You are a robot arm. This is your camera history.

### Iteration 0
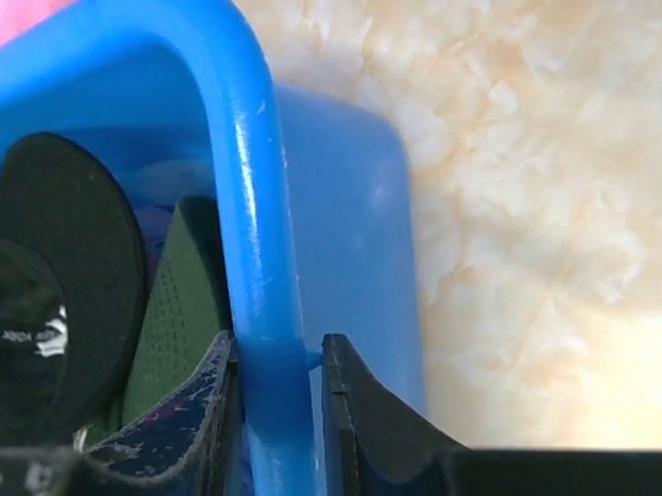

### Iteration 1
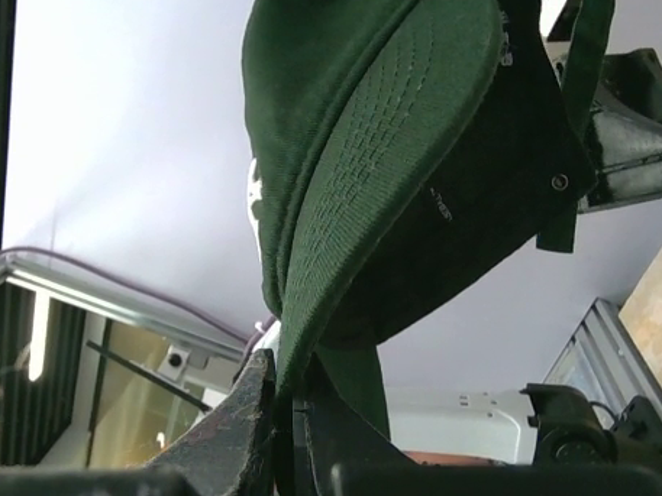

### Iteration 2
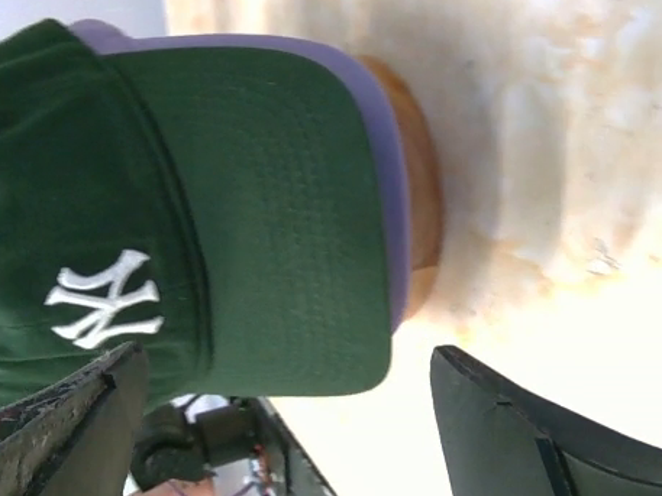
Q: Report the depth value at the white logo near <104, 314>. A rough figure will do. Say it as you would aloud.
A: Two hundred one millimetres.
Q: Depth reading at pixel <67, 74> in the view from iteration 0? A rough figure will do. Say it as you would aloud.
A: One hundred fifty-three millimetres.
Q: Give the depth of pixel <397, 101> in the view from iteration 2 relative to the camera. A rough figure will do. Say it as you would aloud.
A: Two hundred seventy-one millimetres.
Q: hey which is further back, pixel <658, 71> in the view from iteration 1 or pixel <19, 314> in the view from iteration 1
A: Pixel <19, 314> in the view from iteration 1.
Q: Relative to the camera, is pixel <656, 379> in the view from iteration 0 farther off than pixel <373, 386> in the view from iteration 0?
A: Yes.
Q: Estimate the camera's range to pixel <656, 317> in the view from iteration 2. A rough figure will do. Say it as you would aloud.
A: One hundred seventy-eight millimetres.
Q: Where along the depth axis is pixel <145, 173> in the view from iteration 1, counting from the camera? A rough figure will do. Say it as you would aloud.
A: Eight hundred forty-eight millimetres.
